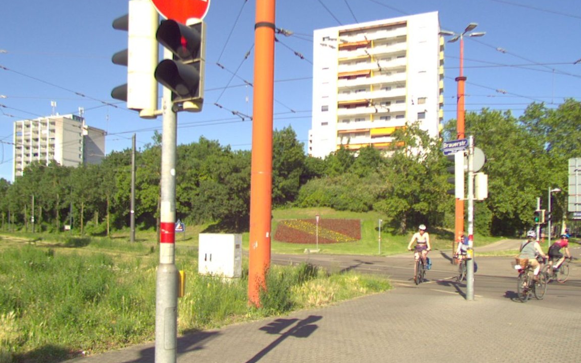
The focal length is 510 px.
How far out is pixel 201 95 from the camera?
11.8 feet

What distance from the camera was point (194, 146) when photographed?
77.1 m

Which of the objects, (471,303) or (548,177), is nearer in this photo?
(471,303)

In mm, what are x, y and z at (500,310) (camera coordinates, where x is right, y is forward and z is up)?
(4033, 9891, -2424)

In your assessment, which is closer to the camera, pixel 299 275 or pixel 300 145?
pixel 299 275

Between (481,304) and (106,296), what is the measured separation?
7593 mm

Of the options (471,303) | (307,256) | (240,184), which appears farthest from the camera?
(240,184)

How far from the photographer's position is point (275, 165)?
5969 centimetres

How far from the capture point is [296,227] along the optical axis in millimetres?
54661

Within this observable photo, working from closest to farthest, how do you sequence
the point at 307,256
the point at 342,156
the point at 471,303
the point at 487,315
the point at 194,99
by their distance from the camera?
1. the point at 194,99
2. the point at 487,315
3. the point at 471,303
4. the point at 307,256
5. the point at 342,156

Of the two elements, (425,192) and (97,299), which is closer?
(97,299)

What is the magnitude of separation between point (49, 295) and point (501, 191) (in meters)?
70.5

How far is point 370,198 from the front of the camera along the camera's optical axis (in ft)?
192

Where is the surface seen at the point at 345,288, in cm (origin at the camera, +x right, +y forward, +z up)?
(137, 1253, -260)

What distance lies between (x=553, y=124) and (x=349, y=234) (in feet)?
129

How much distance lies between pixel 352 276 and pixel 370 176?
171ft

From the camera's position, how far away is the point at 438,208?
161 feet

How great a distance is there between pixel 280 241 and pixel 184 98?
153 feet

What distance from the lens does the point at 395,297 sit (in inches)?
464

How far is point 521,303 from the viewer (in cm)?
1130

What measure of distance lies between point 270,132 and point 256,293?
53.3 metres

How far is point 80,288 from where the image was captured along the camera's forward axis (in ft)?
26.9

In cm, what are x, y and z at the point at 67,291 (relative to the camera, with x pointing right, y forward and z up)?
(-410, 894, -195)
